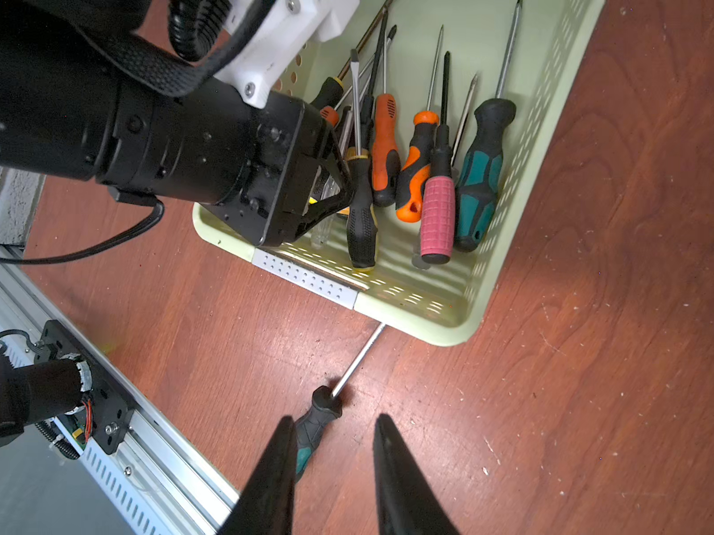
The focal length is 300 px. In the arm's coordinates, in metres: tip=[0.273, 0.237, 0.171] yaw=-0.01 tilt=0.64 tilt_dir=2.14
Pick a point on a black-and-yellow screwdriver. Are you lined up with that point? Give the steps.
Black-and-yellow screwdriver: at (361, 207)
Going straight down, the gripper lands at: (409, 337)
Offset right in the picture ≈ -0.030 m
Offset up in the picture ≈ 0.097 m
Picture right, in the arm's axes = (cos(yaw), sin(yaw)) = (cos(-0.01), sin(-0.01)) = (1.000, -0.010)
Picture up, in the arm's axes = (-sin(yaw), cos(yaw)) = (0.010, 1.000)
Move = offset right × picture right + offset up × picture up = -0.030 × (1.000, -0.010) + 0.097 × (0.010, 1.000) = (-0.029, 0.097) m
Target = tip + move = (0.273, 0.237) + (-0.029, 0.097) = (0.244, 0.334) m
Distance to move = √((-0.029)² + 0.097²) = 0.101 m
Lined up (within 0.02 m)? 0.101 ≥ 0.02, so no
